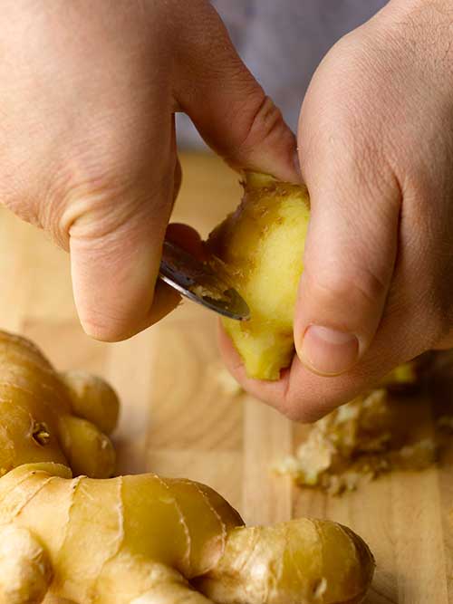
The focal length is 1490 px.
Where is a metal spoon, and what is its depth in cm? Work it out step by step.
Location: (200, 282)
Opposite edges: (162, 254), (248, 318)
Size in pixels = √((248 - 162)² + (318 - 254)²) = 107 px
Actual size ≈ 2.9 cm
Depth = focal length × actual size / size in pixels = 1490 × 2.9 / 107 = 40.4 cm
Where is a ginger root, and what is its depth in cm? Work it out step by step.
Location: (264, 270)
Opposite edges: (262, 378), (267, 176)
Size in pixels = √((267 - 262)² + (378 - 176)²) = 202 px
Actual size ≈ 5.5 cm
Depth = focal length × actual size / size in pixels = 1490 × 5.5 / 202 = 40.6 cm
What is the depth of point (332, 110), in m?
0.382
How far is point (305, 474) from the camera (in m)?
0.442
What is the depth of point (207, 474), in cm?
44.6
